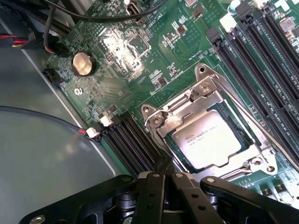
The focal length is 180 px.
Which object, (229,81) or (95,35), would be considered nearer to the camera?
(229,81)

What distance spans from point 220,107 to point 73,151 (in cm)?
12.8

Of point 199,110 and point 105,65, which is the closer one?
point 199,110

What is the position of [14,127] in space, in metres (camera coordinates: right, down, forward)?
(-0.098, 0.010, 0.132)

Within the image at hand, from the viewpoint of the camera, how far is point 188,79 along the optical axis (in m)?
0.14

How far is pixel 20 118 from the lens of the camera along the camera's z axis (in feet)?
0.46

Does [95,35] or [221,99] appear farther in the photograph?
[95,35]

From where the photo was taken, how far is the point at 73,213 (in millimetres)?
76

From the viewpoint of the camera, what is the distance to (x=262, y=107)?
132 mm

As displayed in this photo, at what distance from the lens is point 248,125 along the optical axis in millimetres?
138

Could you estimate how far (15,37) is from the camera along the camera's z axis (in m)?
0.14

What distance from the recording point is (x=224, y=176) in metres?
0.15

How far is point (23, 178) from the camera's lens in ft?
0.39

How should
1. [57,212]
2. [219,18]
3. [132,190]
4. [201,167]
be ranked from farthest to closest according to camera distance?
[201,167] → [219,18] → [132,190] → [57,212]

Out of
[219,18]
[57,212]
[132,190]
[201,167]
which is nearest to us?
[57,212]

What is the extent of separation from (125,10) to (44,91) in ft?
0.34

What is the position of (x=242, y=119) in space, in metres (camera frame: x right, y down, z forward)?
(0.070, 0.004, 0.137)

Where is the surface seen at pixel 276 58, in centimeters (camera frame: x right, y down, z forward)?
(8.5, -3.7, 12.2)

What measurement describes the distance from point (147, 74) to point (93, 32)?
60 mm

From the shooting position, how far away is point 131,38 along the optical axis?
150mm

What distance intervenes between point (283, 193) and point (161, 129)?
11.0 cm

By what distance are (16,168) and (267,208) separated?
143mm

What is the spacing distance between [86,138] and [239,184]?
143 millimetres
